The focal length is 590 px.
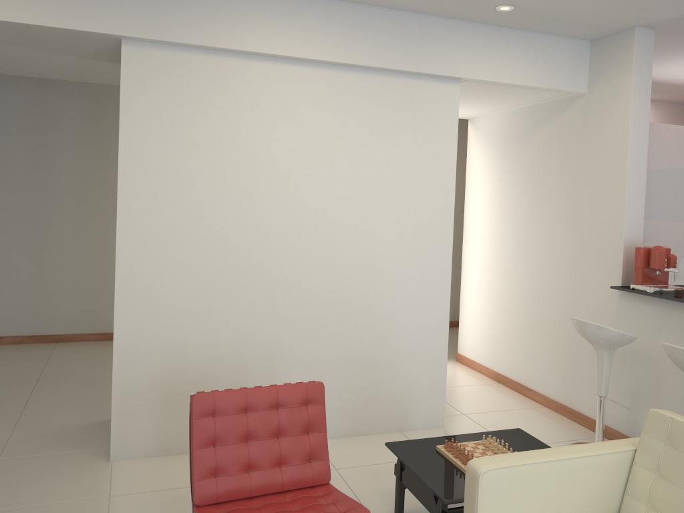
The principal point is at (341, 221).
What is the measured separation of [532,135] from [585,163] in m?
0.78

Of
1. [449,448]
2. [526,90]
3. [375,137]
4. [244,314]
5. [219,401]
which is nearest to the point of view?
[219,401]

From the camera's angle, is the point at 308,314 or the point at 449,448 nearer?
the point at 449,448

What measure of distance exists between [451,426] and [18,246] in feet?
16.9

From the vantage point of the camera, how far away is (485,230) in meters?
6.31

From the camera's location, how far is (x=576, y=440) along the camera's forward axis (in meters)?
4.57

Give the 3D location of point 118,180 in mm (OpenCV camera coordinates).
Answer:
(-1448, -269, 3832)

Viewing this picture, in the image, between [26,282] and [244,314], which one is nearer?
[244,314]

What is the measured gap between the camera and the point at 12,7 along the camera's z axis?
11.5 ft

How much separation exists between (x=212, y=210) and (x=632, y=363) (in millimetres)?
3294

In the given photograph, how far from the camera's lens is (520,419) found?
498 cm

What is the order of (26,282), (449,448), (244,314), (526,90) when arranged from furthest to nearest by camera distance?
(26,282)
(526,90)
(244,314)
(449,448)

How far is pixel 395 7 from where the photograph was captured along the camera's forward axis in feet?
14.0

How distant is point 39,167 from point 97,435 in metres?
3.68

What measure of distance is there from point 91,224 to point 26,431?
3.11 meters

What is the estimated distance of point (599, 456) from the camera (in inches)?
99.6

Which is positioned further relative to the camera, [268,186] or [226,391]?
[268,186]

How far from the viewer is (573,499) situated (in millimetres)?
2488

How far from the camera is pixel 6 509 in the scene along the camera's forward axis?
10.7 ft

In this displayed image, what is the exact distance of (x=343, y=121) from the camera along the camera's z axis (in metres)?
4.33

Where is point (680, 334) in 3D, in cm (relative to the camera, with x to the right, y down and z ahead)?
(232, 78, 405)

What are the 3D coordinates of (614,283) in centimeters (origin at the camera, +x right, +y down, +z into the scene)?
(213, 48, 462)

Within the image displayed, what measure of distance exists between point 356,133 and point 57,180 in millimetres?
4189
